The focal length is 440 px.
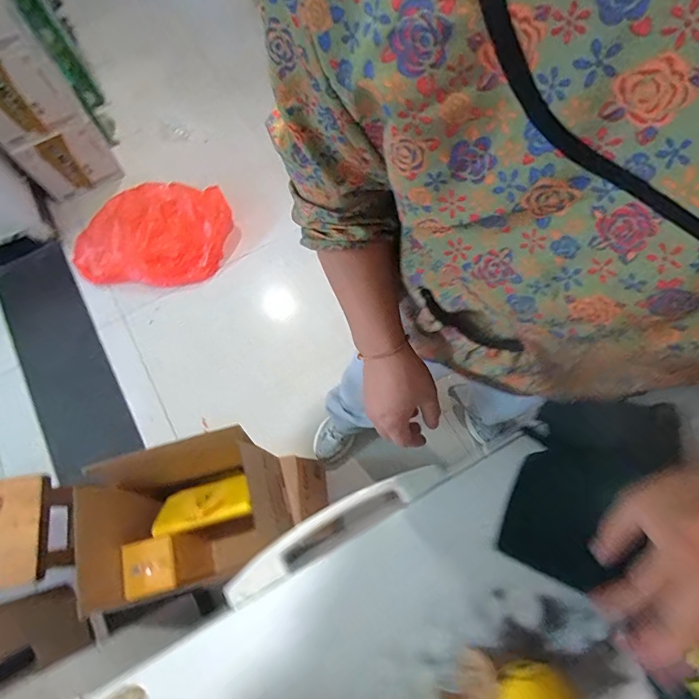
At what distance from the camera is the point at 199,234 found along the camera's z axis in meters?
1.642

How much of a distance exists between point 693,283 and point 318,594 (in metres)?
0.506

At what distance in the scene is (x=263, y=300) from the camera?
1.684m

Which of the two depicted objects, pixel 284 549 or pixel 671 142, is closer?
pixel 671 142

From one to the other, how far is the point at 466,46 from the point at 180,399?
1569 mm

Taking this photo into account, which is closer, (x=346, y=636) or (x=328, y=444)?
(x=346, y=636)

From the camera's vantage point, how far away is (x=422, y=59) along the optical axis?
0.179m

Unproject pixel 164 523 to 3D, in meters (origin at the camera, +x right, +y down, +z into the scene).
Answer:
(-0.385, 0.362, 0.908)

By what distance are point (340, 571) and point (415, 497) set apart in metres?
0.130

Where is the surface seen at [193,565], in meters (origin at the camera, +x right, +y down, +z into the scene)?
(-0.358, 0.498, 1.003)

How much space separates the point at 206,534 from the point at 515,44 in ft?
3.696

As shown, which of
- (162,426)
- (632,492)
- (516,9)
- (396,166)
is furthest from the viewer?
(162,426)

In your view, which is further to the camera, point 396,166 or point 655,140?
point 396,166

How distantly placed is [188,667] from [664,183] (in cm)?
62.7

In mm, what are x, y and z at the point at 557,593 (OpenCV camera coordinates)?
(246, 288, 515)

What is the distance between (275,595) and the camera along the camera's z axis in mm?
529

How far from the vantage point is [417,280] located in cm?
42.8

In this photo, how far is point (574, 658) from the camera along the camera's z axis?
0.488 m

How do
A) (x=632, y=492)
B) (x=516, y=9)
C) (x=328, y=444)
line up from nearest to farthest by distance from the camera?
1. (x=516, y=9)
2. (x=632, y=492)
3. (x=328, y=444)

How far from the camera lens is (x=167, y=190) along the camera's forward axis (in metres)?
1.656

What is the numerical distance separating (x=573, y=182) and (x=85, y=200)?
2027 mm

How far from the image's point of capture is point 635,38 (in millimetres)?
149

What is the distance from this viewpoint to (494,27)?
0.552 feet
